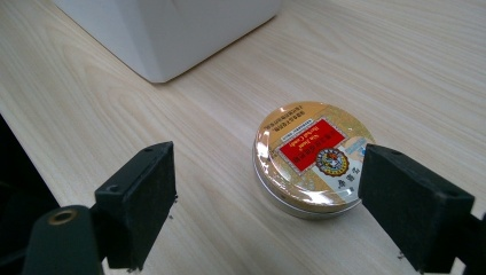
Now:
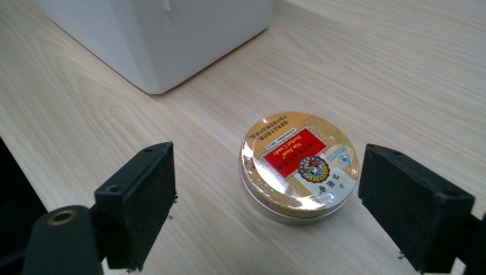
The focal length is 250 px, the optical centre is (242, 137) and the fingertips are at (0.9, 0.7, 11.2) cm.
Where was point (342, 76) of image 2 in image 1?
[358, 64]
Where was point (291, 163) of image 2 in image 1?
[308, 155]
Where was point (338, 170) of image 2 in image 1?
[358, 163]
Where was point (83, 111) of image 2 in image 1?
[90, 100]
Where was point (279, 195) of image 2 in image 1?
[295, 189]
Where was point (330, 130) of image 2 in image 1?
[349, 121]
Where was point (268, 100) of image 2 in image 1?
[282, 89]
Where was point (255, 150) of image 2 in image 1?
[269, 142]
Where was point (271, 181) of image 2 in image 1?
[287, 174]
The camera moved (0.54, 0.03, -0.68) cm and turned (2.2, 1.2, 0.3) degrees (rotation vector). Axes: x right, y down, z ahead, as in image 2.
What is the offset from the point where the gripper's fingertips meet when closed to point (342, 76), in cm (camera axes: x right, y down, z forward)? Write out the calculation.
Match in image 1: (358, 64)
Lens distortion: small
Without the rotation = (358, 64) rotated by (-2.2, -1.2, -0.3) degrees = (350, 74)
Parallax in x = 350 − 342 = 8 px, too small to triangulate
Estimated depth ≈ 23.1 cm
Right of the camera = (x − centre x) × depth ÷ focal length = (342 − 242) × 23.1 ÷ 250 = 9.2 cm
Down from the camera = (y − centre y) × depth ÷ focal length = (76 − 137) × 23.1 ÷ 250 = -5.6 cm
From the fingertips = (right, down, depth) − fingertips = (9.2, -5.6, 23.1) − (0.9, 0.7, 11.2) = (8.3, -6.3, 11.9) cm
Between the fingers? no
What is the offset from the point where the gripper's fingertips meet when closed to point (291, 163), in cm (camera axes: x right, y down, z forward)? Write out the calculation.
Match in image 1: (308, 155)
Lens distortion: small
Without the rotation = (308, 155) rotated by (-2.2, -1.2, -0.3) degrees = (303, 164)
Parallax in x = 303 − 291 = 12 px
Pixels from centre = 303 − 242 = 61 px
Depth = (focal length × move right − pixels from centre × move ahead) ÷ parallax = (250 × 0.54 − 61 × (-0.68)) ÷ 12 = (135 − (-41.48)) ÷ 12 = 176.48 ÷ 12 = 14.7 cm
Right of the camera = (x − centre x) × depth ÷ focal length = (291 − 242) × 14.7 ÷ 250 = 2.9 cm
Down from the camera = (y − centre y) × depth ÷ focal length = (163 − 137) × 14.7 ÷ 250 = 1.5 cm
From the fingertips = (right, down, depth) − fingertips = (2.9, 1.5, 14.7) − (0.9, 0.7, 11.2) = (2.0, 0.8, 3.5) cm
Between the fingers? no
